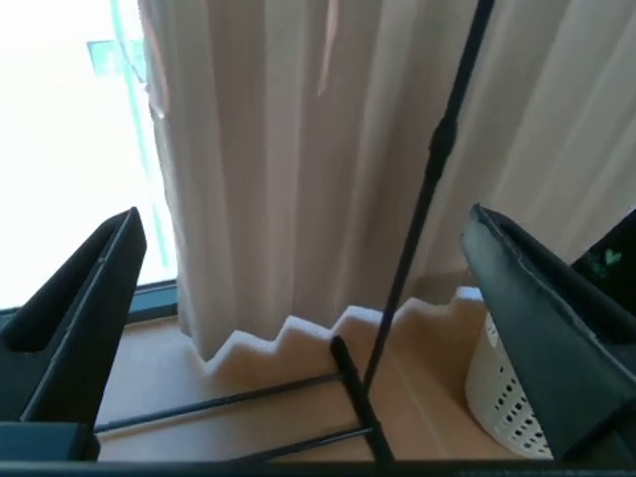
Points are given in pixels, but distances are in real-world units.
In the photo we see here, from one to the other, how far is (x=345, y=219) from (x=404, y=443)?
616 millimetres

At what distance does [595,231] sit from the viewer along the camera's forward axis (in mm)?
1519

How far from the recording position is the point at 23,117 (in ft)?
2.944

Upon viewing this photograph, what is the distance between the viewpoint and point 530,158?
1.150 metres

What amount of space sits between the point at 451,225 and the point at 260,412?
740 millimetres

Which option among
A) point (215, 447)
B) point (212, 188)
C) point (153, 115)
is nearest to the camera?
point (153, 115)

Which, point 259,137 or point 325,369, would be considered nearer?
point 259,137

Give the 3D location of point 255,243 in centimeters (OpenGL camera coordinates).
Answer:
(-15.1, -1.0, -102.9)

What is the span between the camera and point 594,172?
1.306 meters

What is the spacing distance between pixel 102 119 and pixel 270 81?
1.487 ft

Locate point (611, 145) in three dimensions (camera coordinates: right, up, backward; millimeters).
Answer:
(783, 251, -1241)

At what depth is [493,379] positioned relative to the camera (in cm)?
107.6

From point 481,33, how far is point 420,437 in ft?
3.277

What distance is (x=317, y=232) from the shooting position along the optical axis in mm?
1114

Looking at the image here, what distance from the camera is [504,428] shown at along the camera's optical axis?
1120 mm

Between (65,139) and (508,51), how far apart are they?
3.251ft

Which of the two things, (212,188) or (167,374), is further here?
(167,374)

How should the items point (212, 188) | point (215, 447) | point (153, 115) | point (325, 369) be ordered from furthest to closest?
1. point (325, 369)
2. point (215, 447)
3. point (212, 188)
4. point (153, 115)

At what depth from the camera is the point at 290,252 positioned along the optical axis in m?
1.157

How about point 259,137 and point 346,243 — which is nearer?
point 259,137

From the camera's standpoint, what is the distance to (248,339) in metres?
1.333

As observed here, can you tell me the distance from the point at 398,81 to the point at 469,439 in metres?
0.933

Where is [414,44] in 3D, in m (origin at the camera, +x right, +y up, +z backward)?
(0.188, 0.385, -0.880)
